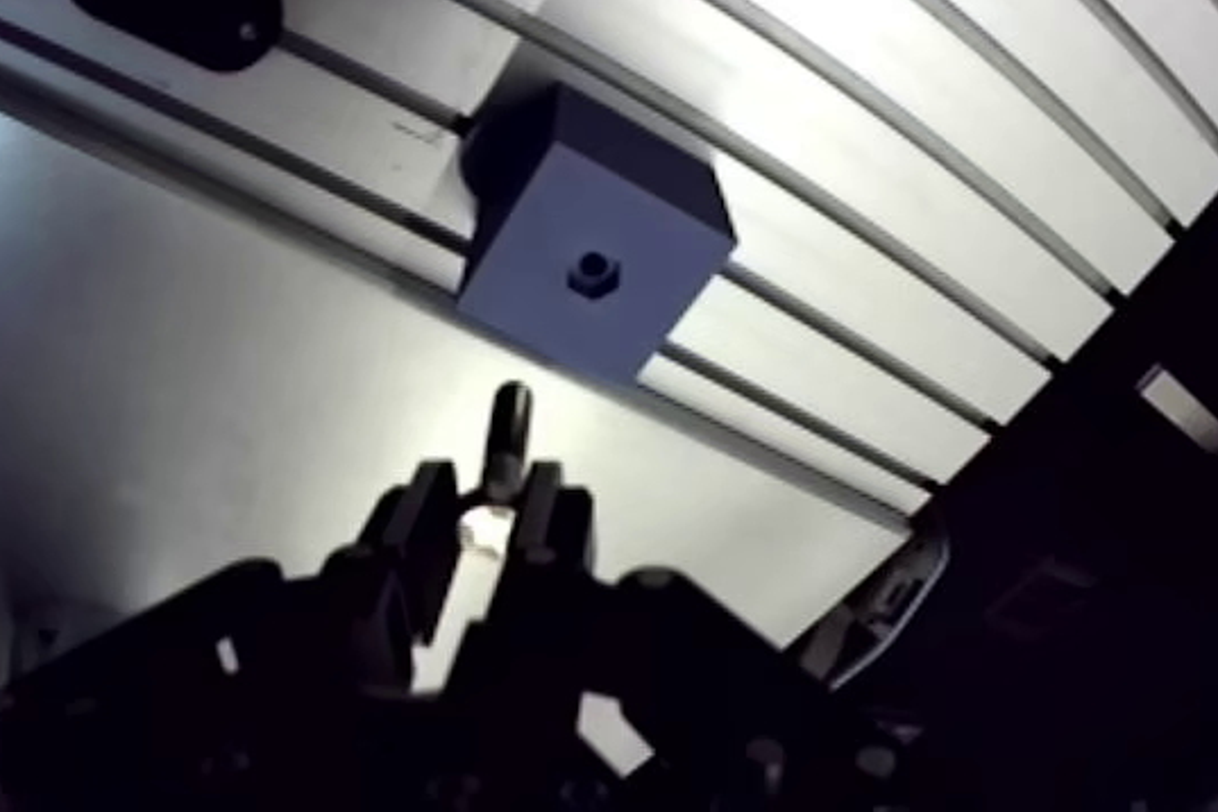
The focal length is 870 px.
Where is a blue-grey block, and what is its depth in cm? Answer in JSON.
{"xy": [604, 239], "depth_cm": 29.5}
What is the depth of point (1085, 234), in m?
0.380
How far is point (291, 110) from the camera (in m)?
0.324
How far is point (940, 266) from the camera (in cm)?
38.8
